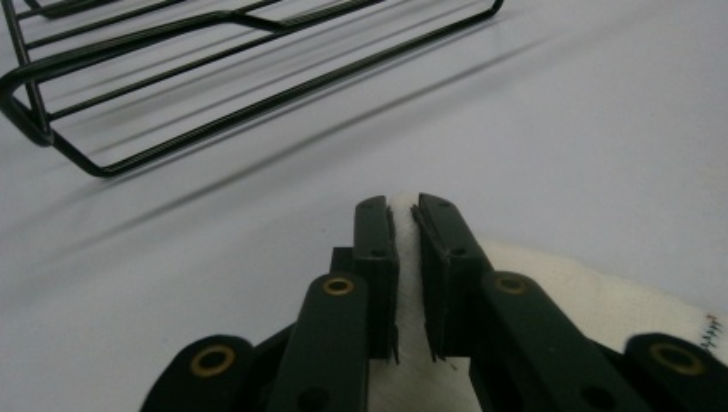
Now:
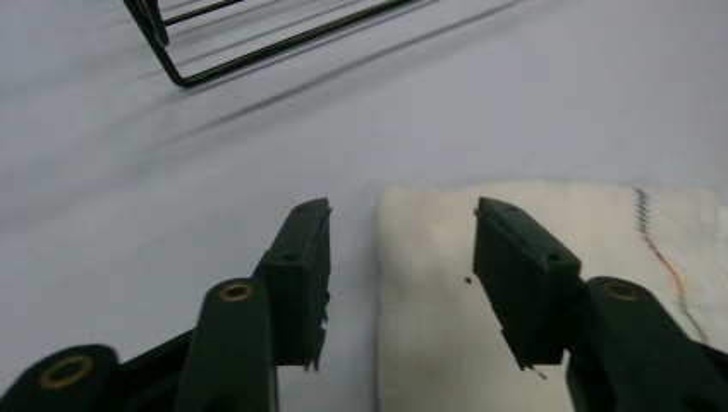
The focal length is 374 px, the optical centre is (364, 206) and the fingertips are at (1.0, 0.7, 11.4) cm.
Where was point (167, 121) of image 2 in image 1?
[79, 220]
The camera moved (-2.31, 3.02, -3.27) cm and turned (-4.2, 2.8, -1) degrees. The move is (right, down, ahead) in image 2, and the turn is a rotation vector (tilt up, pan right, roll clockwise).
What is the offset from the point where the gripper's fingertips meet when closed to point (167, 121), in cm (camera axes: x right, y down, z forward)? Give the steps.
Match in image 1: (79, 220)
Lens distortion: small
Without the rotation = (79, 220) rotated by (4.2, -2.8, 1) degrees = (49, 187)
Parallax in x = 49 - 167 = -118 px
Pixels from centre = 49 - 364 = -315 px
Depth = (focal length · move right - pixels from centre · move ahead) / parallax = (374 · (-2.31) - (-315) · (-3.27)) / (-118) = (-863.94 - 1030.05) / (-118) = -1893.99 / (-118) = 16.1 cm
Right of the camera = (x - centre x) · depth / focal length = (167 - 364) · 16.1 / 374 = -8.5 cm
Down from the camera = (y - centre y) · depth / focal length = (121 - 206) · 16.1 / 374 = -3.7 cm
Offset = (right, down, depth) - fingertips = (-8.5, -3.7, 16.1) - (1.0, 0.7, 11.4) = (-9.5, -4.4, 4.7) cm
If I closed now, would that point be between the fingertips? no
